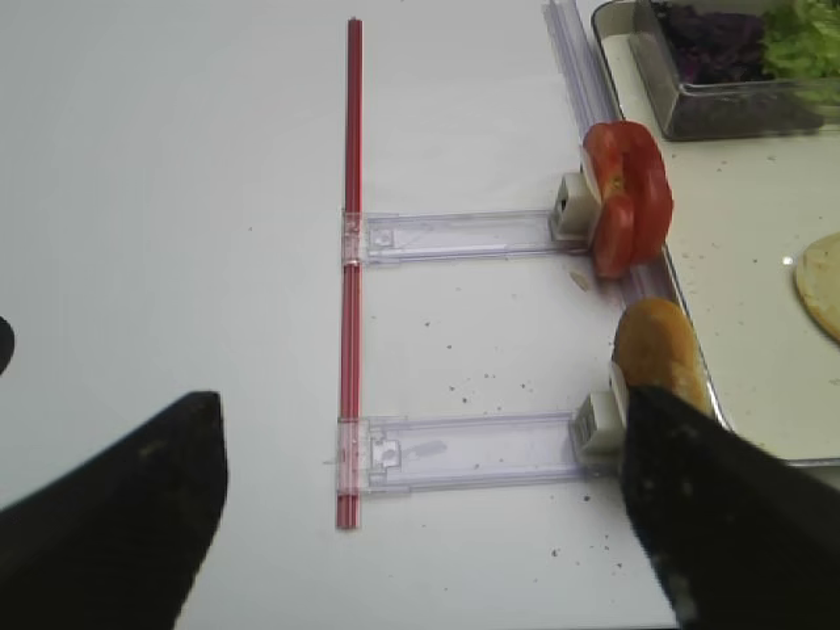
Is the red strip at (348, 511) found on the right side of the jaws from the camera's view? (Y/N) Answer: N
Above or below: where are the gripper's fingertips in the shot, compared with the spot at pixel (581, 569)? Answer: Above
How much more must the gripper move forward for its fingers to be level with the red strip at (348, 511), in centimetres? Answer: Roughly 15.1 cm
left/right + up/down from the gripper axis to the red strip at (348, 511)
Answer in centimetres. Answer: 3.5 cm to the left / 14.8 cm down
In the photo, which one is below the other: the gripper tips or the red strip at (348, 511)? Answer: The red strip at (348, 511)
